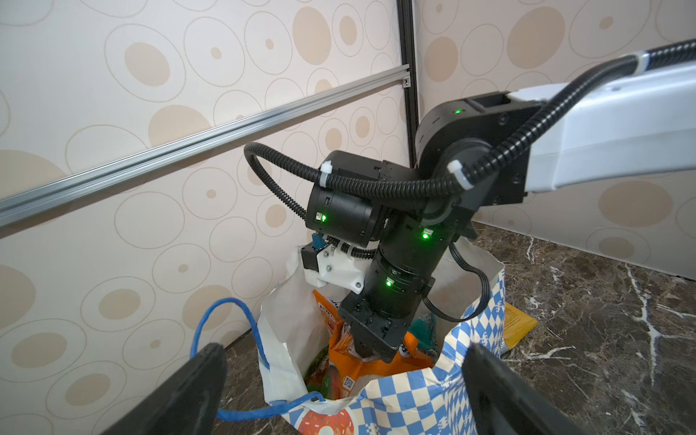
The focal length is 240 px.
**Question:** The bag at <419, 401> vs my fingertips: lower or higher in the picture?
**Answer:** Lower.

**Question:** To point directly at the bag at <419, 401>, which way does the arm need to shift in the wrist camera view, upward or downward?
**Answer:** Down.

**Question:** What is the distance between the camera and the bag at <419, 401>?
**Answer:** 181 mm.

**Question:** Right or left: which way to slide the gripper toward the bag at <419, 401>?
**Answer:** Right.

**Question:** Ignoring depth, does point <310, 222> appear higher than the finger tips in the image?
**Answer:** Yes.

